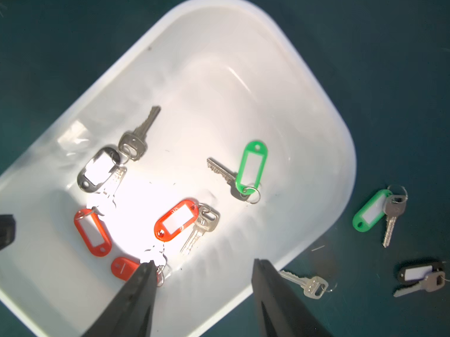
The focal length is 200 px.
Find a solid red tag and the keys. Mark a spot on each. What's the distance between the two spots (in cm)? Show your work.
Solid red tag: pixel (123, 268), depth: about 19.9 cm
Keys: pixel (178, 220), depth: about 19.5 cm
Difference across the image: about 7.2 cm
Depth difference = 19.9 - 19.5 = 0.4 cm
Straight-line distance = sqrt(difference across the image^2 + depth difference^2) = sqrt(7.2^2 + 0.4^2) = 7.2 cm
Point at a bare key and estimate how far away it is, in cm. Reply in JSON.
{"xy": [307, 283], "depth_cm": 21.2}
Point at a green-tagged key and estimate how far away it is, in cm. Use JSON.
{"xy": [371, 214], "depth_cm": 20.2}
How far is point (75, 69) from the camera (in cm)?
18.1
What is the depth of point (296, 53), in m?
0.120
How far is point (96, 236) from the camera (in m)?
0.194
